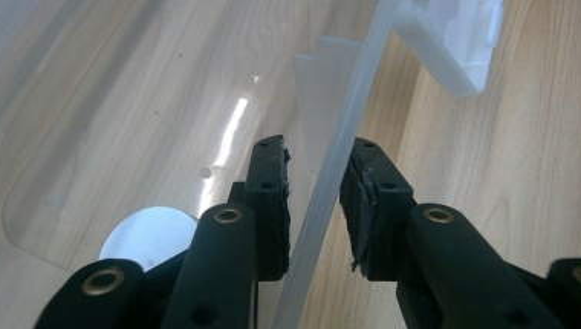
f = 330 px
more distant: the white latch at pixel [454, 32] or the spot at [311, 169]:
The spot at [311, 169]
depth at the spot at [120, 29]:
22.7 cm
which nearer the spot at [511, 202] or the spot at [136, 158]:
The spot at [511, 202]
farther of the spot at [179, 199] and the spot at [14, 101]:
The spot at [14, 101]
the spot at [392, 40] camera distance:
20.3 cm
